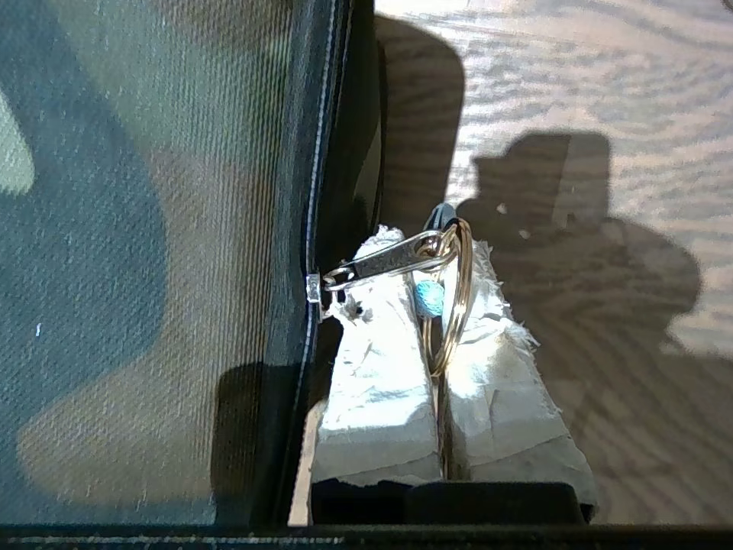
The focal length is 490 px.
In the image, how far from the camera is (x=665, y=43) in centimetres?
22.7

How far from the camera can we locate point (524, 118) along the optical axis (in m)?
0.243

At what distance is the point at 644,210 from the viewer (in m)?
0.241

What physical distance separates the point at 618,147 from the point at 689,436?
15.8 cm

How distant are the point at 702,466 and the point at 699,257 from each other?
0.113 meters

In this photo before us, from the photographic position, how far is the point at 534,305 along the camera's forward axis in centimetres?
25.8

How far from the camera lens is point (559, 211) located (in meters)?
0.248

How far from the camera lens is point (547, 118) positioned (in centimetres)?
24.1

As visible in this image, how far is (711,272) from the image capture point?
0.241m

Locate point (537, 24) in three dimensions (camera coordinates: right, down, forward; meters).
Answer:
(0.082, -0.121, 0.234)

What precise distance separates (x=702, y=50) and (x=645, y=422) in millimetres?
188

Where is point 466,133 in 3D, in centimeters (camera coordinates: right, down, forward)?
(5.1, -7.2, 24.8)

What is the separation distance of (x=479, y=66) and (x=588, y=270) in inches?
4.61

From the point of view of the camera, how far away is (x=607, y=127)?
9.34 inches

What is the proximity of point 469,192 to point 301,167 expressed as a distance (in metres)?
0.165

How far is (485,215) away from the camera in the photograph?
25.4cm

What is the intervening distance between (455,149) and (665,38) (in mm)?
109

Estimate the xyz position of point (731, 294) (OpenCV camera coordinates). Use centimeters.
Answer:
(18.4, 1.0, 24.1)
